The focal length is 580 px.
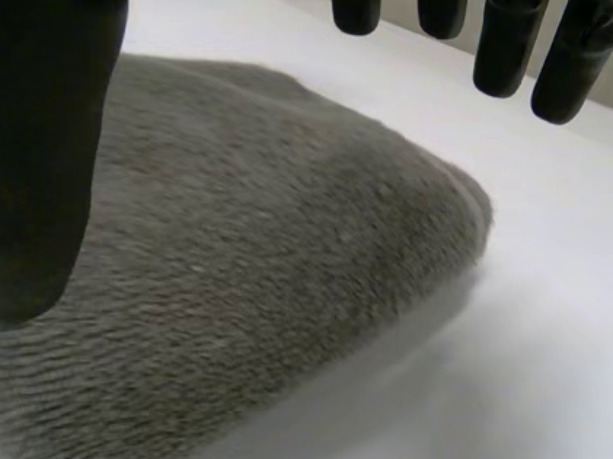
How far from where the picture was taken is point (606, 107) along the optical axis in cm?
66.0

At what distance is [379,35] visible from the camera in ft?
2.507

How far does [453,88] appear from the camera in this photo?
60.6cm

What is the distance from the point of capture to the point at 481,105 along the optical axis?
0.566 metres

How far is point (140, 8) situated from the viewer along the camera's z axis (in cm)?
70.0

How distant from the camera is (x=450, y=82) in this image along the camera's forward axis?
622 millimetres

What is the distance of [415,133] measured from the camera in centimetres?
47.3
